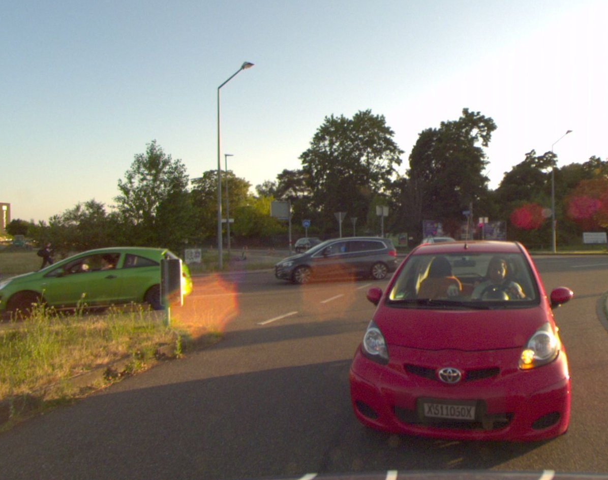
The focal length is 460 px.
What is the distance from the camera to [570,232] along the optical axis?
58746 millimetres

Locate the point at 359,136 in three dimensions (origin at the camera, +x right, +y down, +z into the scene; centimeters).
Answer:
(827, -1433, 6364)

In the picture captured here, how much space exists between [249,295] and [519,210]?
151 feet

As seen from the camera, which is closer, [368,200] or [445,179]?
[445,179]

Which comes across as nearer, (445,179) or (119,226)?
(119,226)

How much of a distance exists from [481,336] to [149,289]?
9143 millimetres

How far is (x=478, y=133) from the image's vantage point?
47531 mm

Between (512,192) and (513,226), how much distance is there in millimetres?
9887

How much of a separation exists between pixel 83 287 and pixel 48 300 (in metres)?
0.66

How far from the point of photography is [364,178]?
2828 inches

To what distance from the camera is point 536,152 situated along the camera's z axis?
7051 centimetres

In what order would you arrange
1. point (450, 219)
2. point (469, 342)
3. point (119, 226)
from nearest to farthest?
point (469, 342) < point (119, 226) < point (450, 219)

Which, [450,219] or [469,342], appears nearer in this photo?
[469,342]

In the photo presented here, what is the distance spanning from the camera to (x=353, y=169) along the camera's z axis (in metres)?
63.3

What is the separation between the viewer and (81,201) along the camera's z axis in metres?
29.6

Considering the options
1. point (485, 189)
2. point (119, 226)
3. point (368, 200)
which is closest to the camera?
point (119, 226)

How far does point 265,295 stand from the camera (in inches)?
557

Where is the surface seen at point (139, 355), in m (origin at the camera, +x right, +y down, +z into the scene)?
(-2.06, 1.52, 6.64)

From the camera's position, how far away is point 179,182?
31.4m

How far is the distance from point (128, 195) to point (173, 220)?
111 inches

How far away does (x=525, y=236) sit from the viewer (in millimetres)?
50896

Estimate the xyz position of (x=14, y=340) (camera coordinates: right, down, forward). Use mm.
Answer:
(-4322, 1561, 8213)

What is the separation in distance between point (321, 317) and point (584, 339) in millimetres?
5182
